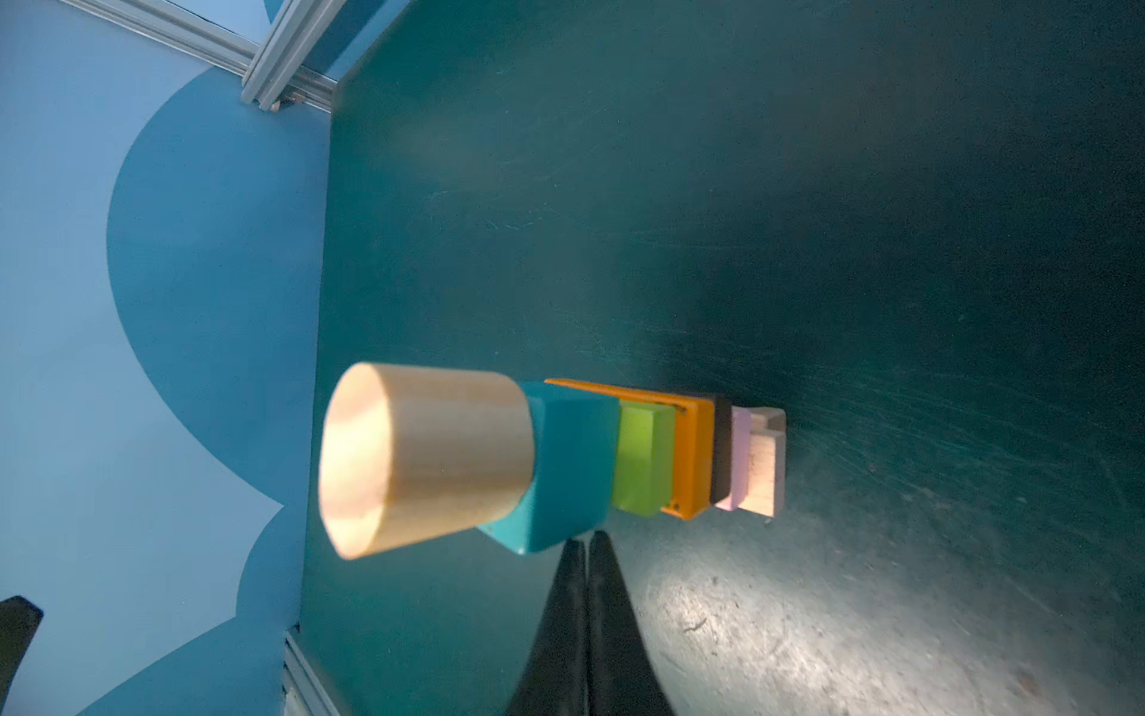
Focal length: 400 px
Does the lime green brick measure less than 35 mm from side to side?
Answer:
yes
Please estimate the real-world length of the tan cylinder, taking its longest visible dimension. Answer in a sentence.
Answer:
From one end to the other, the tan cylinder is roughly 41 mm.
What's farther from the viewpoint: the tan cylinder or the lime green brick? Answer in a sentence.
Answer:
Depth comparison of the tan cylinder and the lime green brick: the farther is the lime green brick.
